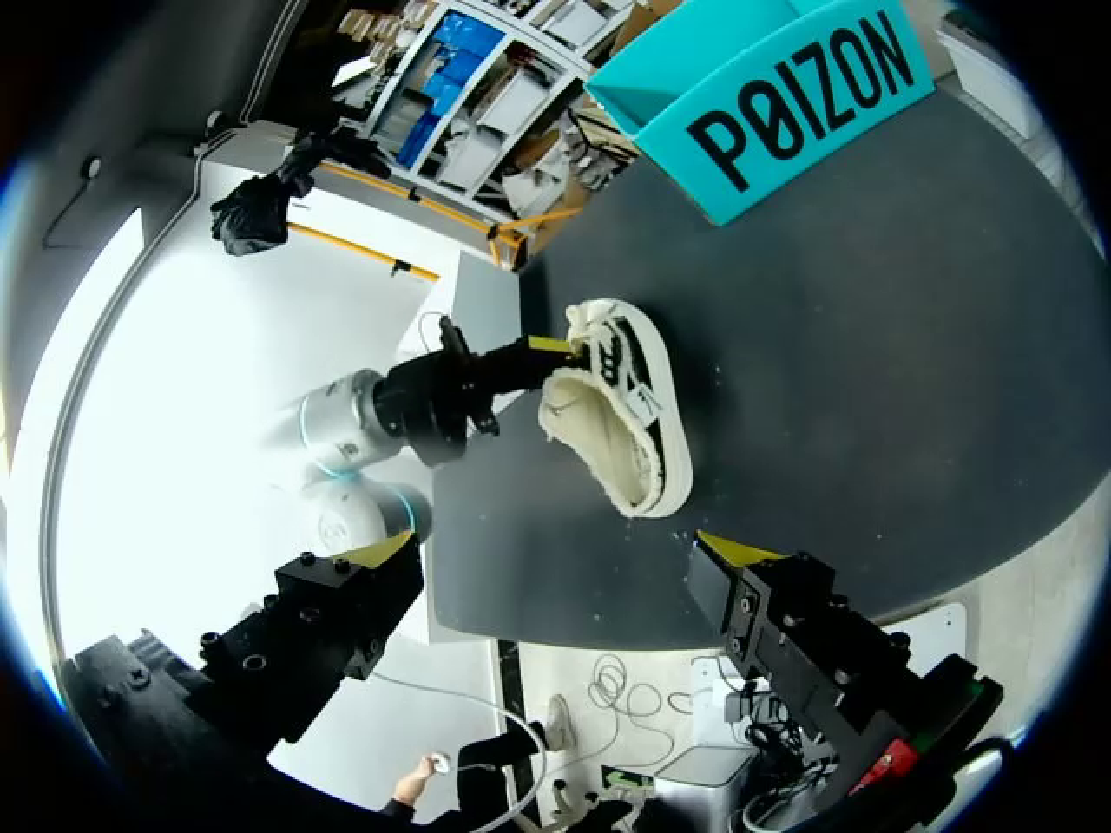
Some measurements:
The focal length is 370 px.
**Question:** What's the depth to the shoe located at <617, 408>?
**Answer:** 312 mm

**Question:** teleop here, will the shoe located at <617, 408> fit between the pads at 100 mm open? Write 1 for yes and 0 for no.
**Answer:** 0

